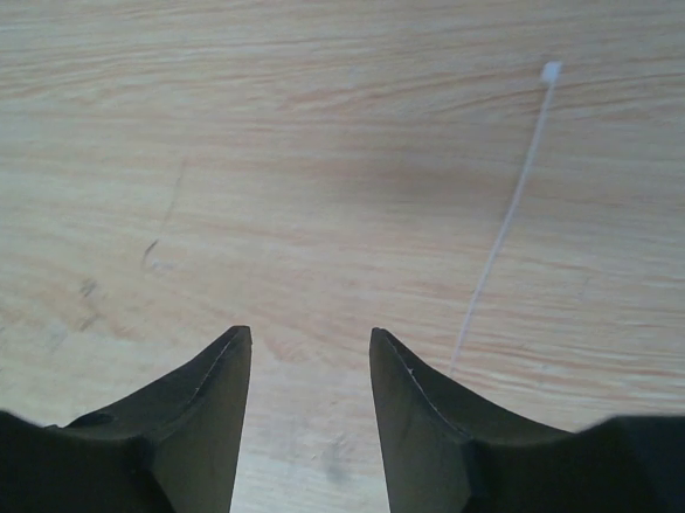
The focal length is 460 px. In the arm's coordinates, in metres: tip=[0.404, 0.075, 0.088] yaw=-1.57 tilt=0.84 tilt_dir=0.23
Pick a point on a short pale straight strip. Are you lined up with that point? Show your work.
Short pale straight strip: pixel (549, 75)
Spot straight below the gripper: (350, 310)
Gap right in the image ~ 0.086 m
Gap up in the image ~ 0.102 m
Image right, in the arm's axes = (cos(yaw), sin(yaw)) = (cos(-1.57), sin(-1.57)) = (0.001, -1.000)
Image up, in the arm's axes = (-sin(yaw), cos(yaw)) = (1.000, 0.001)
Move = gap right * image right + gap up * image up = 0.086 * (0.001, -1.000) + 0.102 * (1.000, 0.001) = (0.102, -0.086) m
Target = tip + move = (0.404, 0.075) + (0.102, -0.086) = (0.506, -0.011) m
Distance to move = sqrt(0.102**2 + (-0.086)**2) = 0.133 m
Lined up (within 0.02 m)? 0.133 >= 0.02, so no
